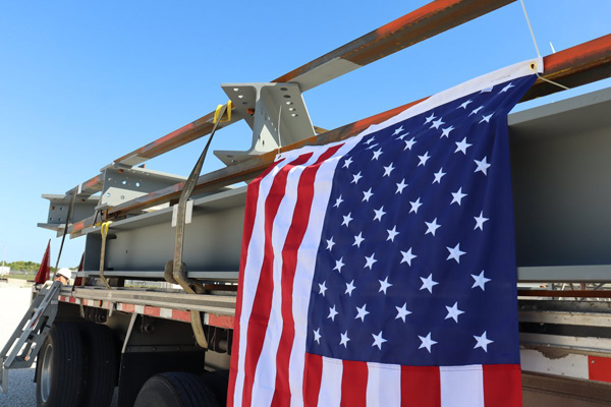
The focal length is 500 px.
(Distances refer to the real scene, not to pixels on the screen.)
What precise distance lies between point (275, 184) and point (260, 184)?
0.14 meters

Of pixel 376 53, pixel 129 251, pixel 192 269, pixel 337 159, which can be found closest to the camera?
pixel 337 159

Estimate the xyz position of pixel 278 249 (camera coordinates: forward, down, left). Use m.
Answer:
(2.24, 0.21, 0.12)

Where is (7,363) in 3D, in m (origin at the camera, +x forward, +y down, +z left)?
(5.17, 1.67, 3.10)

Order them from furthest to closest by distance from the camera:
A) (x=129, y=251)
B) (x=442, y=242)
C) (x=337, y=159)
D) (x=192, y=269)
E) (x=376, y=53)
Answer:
(x=129, y=251) → (x=192, y=269) → (x=376, y=53) → (x=337, y=159) → (x=442, y=242)

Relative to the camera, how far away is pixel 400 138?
187cm

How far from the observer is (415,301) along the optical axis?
1.51 metres

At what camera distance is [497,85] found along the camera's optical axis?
67.6 inches

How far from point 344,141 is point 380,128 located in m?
0.22

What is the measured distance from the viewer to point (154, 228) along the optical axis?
3.98 m

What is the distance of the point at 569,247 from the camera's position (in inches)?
60.5

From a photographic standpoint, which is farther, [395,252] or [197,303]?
[197,303]

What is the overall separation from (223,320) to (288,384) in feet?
2.51

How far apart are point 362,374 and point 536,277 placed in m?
0.64

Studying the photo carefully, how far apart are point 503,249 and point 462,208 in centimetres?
17

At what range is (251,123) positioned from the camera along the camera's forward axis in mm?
3365

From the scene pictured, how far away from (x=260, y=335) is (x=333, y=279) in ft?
1.93

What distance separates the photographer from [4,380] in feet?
17.8

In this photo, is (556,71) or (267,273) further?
(267,273)

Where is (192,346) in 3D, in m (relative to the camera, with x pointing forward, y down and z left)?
(3.80, 1.10, 0.86)

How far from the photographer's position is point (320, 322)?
6.15 ft

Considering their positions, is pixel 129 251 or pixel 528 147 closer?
pixel 528 147

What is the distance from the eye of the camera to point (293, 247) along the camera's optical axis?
216 cm
